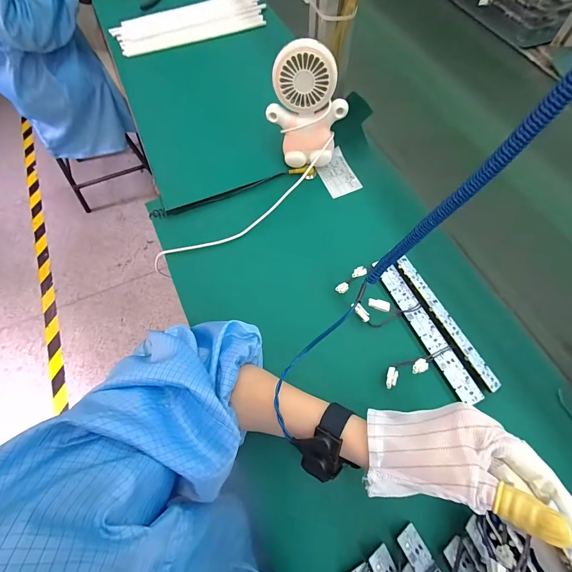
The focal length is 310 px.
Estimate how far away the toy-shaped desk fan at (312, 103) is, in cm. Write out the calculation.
Opposite edges: (316, 39), (294, 168)
Real size ≈ 17.6 cm
Size in the image = sqrt((316 - 294)^2 + (168 - 39)^2) = 131 px
Distance = focal length * real size / size in the image = 310 * 17.6 / 131 = 41.6 cm
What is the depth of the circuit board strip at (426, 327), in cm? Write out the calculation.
Opposite edges: (384, 272), (476, 404)
Real size ≈ 19.1 cm
Size in the image = sqrt((476 - 384)^2 + (404 - 272)^2) = 161 px
Distance = focal length * real size / size in the image = 310 * 19.1 / 161 = 36.8 cm
